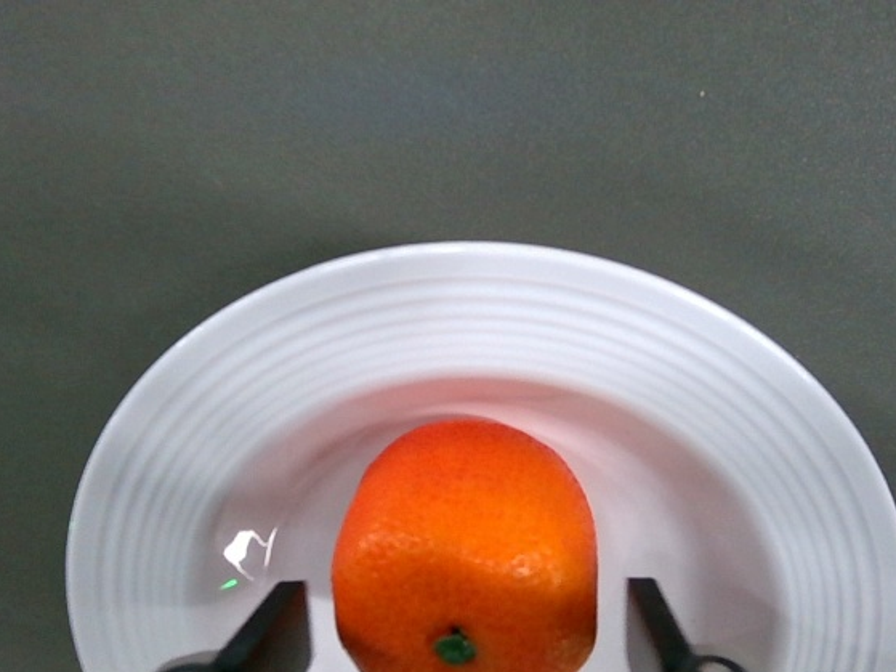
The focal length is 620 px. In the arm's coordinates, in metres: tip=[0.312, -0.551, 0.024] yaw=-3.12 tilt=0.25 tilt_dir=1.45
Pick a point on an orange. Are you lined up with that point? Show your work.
Orange: pixel (465, 554)
Spot straight below the gripper: (469, 626)
Offset right in the image ≈ 0.003 m
Offset up in the image ≈ 0.040 m
Image right, in the arm's axes = (cos(yaw), sin(yaw)) = (cos(-3.12), sin(-3.12)) = (-1.000, -0.022)
Image up, in the arm's axes = (-sin(yaw), cos(yaw)) = (0.022, -1.000)
Move = offset right × image right + offset up × image up = 0.003 × (-1.000, -0.022) + 0.040 × (0.022, -1.000) = (-0.002, -0.040) m
Goal = tip + move = (0.312, -0.551) + (-0.002, -0.040) = (0.310, -0.591) m
Length of the move = √((-0.002)² + (-0.040)²) = 0.040 m
Lined up (within 0.02 m)? 0.040 ≥ 0.02, so no
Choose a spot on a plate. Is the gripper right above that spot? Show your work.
Plate: pixel (736, 489)
Spot straight below the gripper: (469, 626)
Offset right in the image ≈ 0.067 m
Offset up in the image ≈ 0.039 m
Image right, in the arm's axes = (cos(yaw), sin(yaw)) = (cos(-3.12), sin(-3.12)) = (-1.000, -0.022)
Image up, in the arm's axes = (-sin(yaw), cos(yaw)) = (0.022, -1.000)
Move = offset right × image right + offset up × image up = 0.067 × (-1.000, -0.022) + 0.039 × (0.022, -1.000) = (-0.066, -0.040) m
Goal = tip + move = (0.312, -0.551) + (-0.066, -0.040) = (0.246, -0.591) m
Length of the move = √((-0.066)² + (-0.040)²) = 0.077 m
Lined up (within 0.02 m)? 0.077 ≥ 0.02, so no
